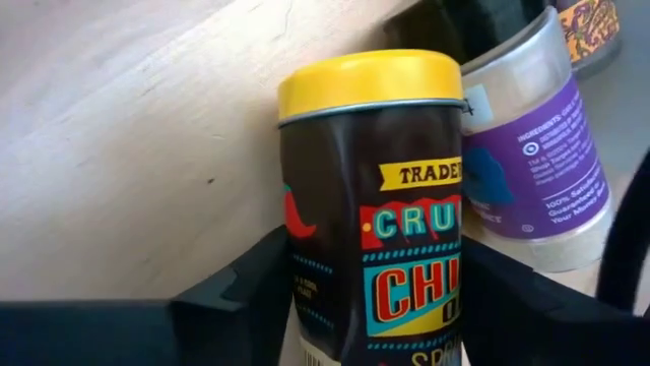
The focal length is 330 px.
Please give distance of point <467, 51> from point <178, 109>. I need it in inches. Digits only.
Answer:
3.0
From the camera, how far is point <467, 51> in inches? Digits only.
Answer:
3.3
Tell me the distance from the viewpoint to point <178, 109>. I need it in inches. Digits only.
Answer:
3.3
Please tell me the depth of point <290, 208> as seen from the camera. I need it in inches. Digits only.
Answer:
3.4
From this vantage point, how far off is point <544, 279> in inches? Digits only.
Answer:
2.7
